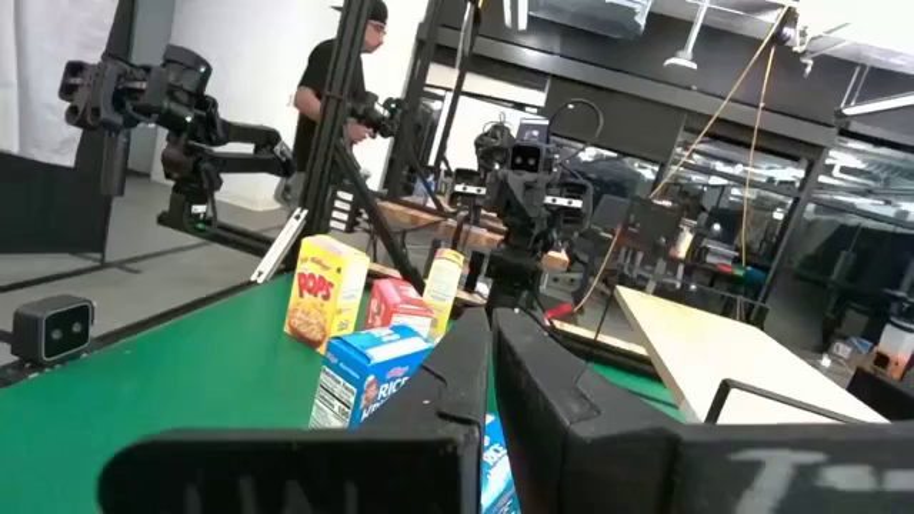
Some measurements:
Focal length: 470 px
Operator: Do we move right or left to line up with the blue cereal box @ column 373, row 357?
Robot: Left.
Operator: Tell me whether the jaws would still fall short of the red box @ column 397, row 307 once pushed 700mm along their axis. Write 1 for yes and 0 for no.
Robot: 0
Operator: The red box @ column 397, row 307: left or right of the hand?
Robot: Left.
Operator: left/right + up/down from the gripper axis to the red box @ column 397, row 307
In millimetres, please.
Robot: Left by 59mm and down by 128mm.
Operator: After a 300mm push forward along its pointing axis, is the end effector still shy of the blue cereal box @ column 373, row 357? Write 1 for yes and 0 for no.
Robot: 0
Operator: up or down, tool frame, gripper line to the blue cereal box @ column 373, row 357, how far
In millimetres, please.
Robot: Down by 112mm.
